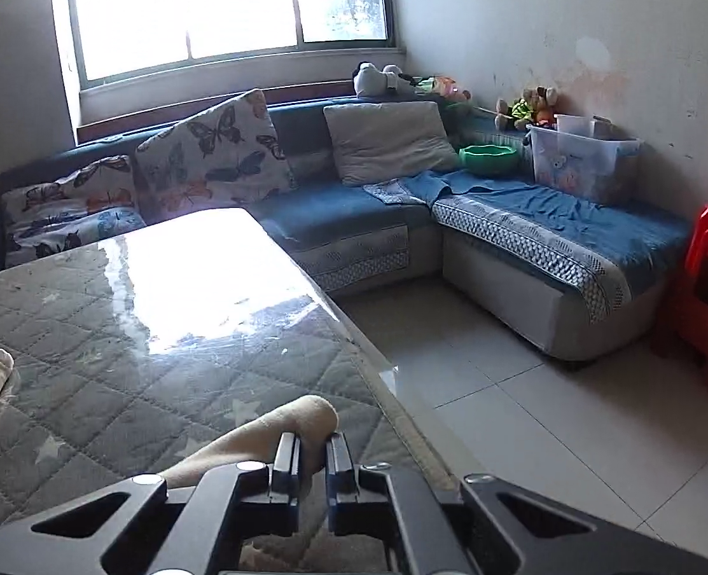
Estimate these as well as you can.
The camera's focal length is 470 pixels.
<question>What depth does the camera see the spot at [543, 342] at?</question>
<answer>Approx. 134.0 cm.</answer>
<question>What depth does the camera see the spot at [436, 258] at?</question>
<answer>Approx. 181.6 cm.</answer>
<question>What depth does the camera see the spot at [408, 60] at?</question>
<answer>Approx. 290.6 cm.</answer>
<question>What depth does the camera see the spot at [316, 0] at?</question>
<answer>Approx. 268.0 cm.</answer>
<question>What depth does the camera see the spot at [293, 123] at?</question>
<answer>Approx. 207.1 cm.</answer>
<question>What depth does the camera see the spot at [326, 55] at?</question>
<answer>Approx. 273.9 cm.</answer>
